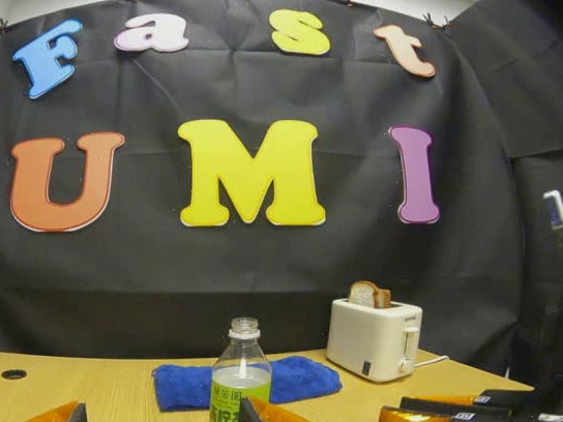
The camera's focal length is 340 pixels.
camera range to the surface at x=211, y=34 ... 813 mm
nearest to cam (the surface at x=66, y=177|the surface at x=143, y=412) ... the surface at x=143, y=412
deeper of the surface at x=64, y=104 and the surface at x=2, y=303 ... the surface at x=64, y=104
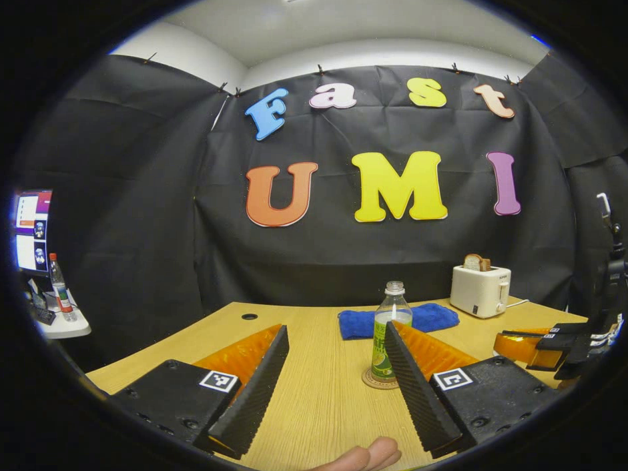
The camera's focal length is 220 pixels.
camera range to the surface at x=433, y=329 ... 427 mm
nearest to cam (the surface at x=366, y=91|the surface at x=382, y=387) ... the surface at x=382, y=387
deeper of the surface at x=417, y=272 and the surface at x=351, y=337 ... the surface at x=417, y=272
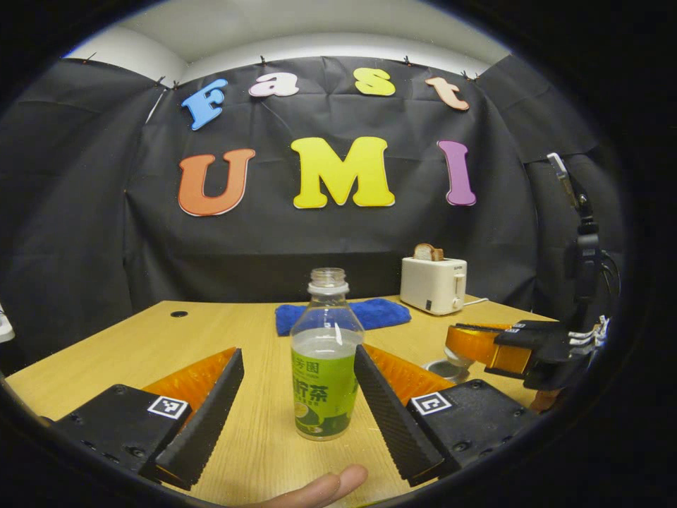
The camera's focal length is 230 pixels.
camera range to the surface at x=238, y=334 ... 404 mm
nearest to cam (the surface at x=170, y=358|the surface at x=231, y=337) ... the surface at x=170, y=358
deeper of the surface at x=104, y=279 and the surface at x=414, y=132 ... the surface at x=414, y=132
